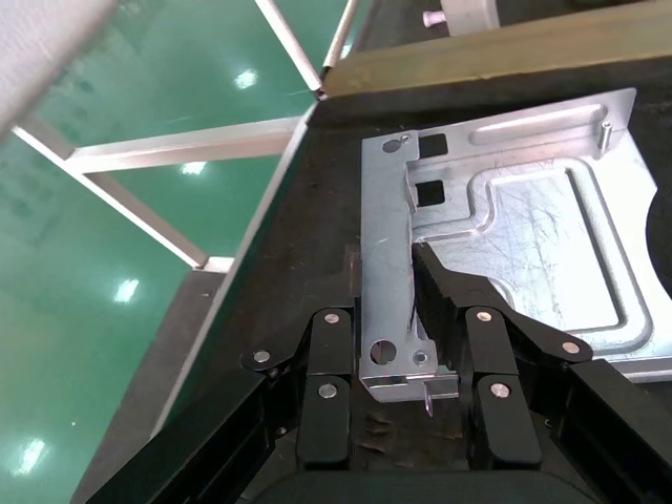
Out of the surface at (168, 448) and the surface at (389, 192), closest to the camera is the surface at (168, 448).
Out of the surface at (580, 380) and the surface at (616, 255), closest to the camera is the surface at (580, 380).
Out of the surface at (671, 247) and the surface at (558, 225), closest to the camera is the surface at (671, 247).
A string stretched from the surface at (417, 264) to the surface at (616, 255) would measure 8.0 centimeters.
